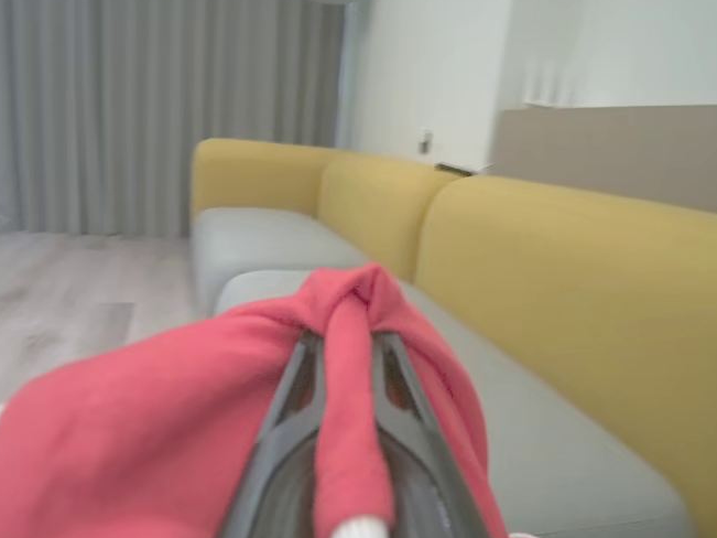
Is the gap between the camera and the yellow backrest @ 666,342 smaller than 1 metre? Write 1 for yes and 0 for no. Answer: 1
Is the gap between the camera and the point at 283,20 smaller than 2.1 metres? Write 1 for yes and 0 for no. Answer: 0
Is the gap between the camera and the point at 469,35 smaller than 1 metre? Write 1 for yes and 0 for no. Answer: 0
